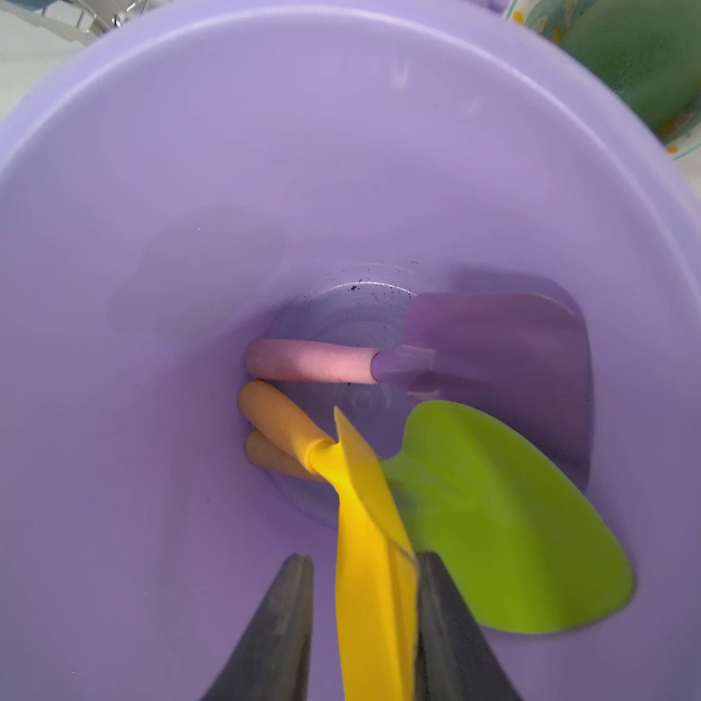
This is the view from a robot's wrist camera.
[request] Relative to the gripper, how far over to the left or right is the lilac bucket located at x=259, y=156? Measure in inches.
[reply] Left 1.5 inches
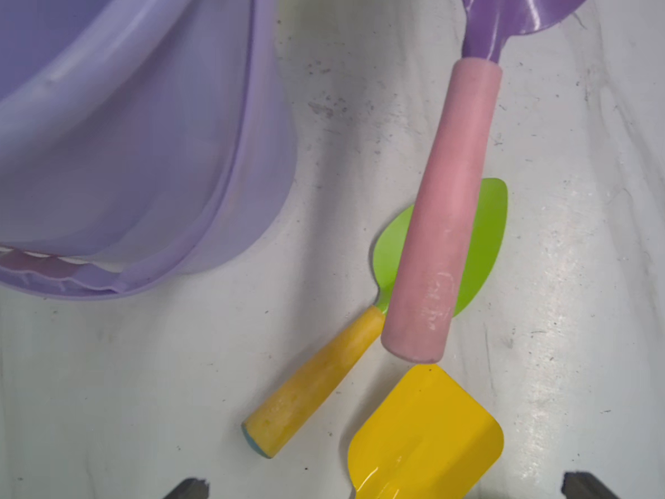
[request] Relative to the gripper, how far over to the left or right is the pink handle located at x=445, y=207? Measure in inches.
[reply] Right 1.1 inches
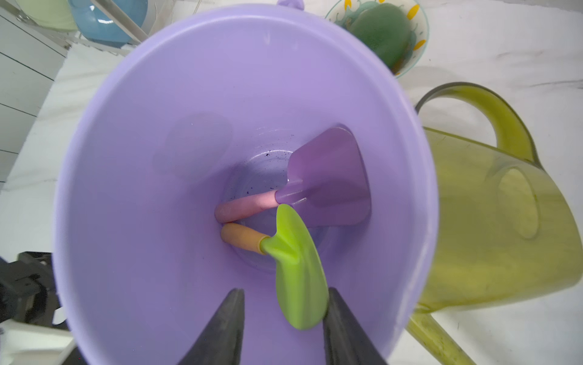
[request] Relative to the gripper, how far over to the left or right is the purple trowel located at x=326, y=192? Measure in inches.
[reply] Right 1.4 inches
